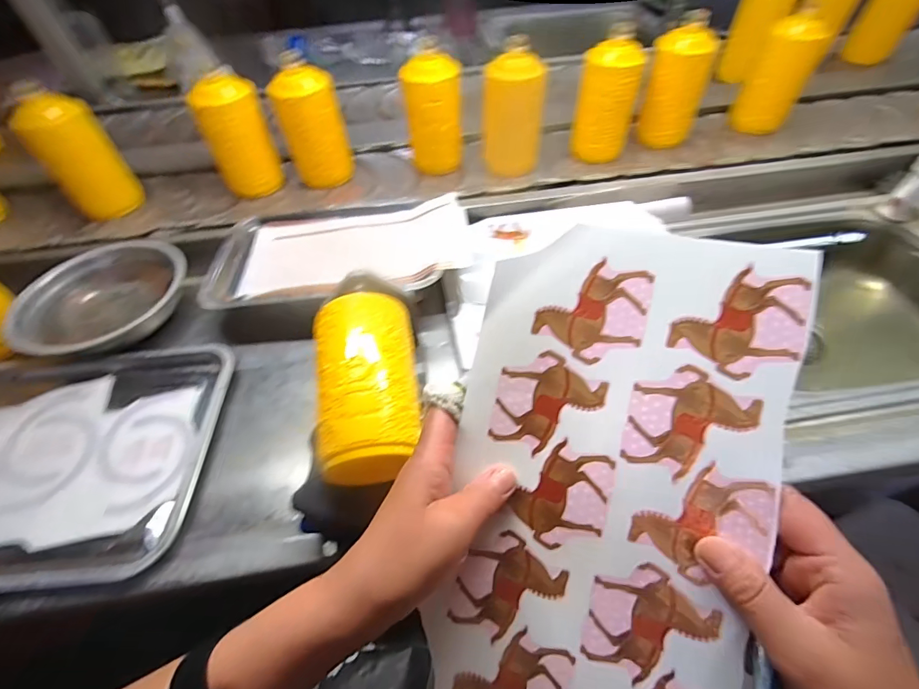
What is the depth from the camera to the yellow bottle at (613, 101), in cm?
71.5
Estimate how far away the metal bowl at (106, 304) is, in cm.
60.9
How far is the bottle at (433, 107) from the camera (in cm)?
72.1
